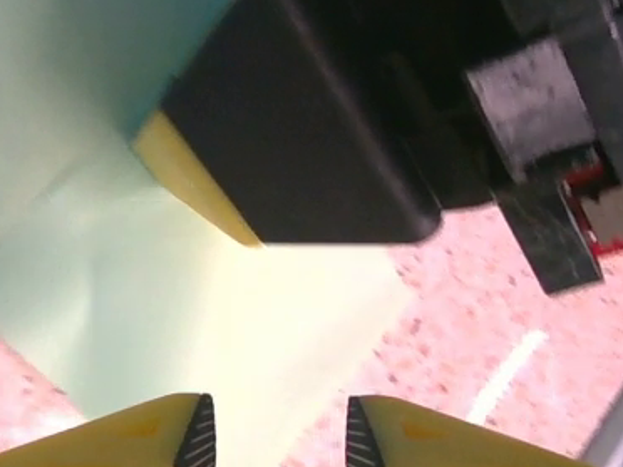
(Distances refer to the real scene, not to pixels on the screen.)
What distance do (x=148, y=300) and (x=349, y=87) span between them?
0.08 metres

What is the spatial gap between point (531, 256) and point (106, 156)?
98 mm

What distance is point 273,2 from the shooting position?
0.10m

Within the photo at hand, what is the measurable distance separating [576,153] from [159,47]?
0.11 metres

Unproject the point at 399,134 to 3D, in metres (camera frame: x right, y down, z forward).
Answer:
(0.016, -0.018, 0.116)

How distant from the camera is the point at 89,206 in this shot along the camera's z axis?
149mm

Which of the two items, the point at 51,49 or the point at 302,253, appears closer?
the point at 51,49

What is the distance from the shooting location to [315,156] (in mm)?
115

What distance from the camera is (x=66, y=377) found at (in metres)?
0.15

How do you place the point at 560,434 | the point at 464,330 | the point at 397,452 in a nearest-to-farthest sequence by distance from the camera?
the point at 397,452 < the point at 464,330 < the point at 560,434

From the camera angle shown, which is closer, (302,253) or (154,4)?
(154,4)

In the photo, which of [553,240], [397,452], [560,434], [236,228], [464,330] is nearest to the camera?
[397,452]

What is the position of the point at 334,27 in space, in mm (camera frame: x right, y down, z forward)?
(4, -33, 103)

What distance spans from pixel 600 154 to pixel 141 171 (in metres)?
0.10

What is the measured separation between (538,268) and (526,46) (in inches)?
1.47

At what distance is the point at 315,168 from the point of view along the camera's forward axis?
117 mm

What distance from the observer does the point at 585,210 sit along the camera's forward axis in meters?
0.09

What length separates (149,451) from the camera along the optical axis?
72mm

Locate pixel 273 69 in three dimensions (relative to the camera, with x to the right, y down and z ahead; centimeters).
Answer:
(-0.6, -2.7, 10.6)

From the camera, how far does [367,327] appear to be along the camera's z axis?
20.0 centimetres

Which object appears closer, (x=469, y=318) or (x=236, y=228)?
(x=236, y=228)

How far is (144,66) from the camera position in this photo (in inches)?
6.10

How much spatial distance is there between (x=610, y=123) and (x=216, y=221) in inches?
3.20
